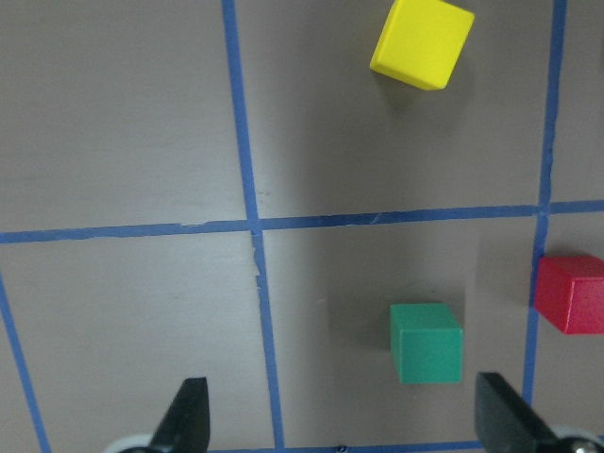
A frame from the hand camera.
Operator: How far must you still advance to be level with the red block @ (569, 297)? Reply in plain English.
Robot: The remaining forward travel before the fingers are even with the red block @ (569, 297) is 17.5 centimeters.
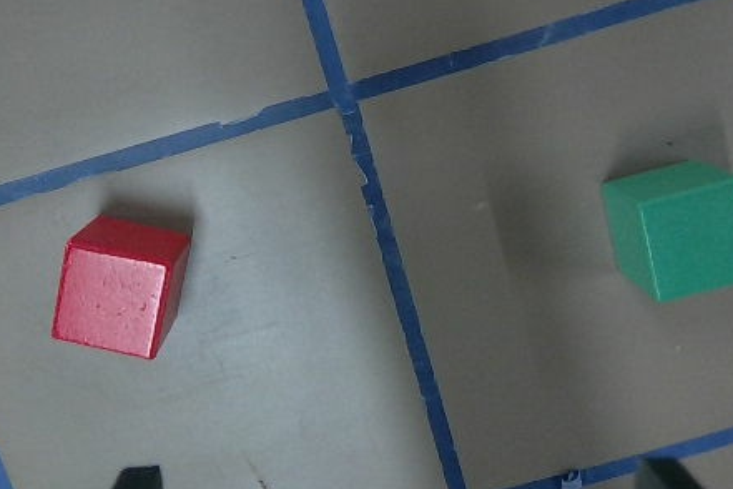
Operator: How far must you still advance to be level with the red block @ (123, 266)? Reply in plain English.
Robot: The remaining forward travel before the fingers are even with the red block @ (123, 266) is 18.7 centimeters.
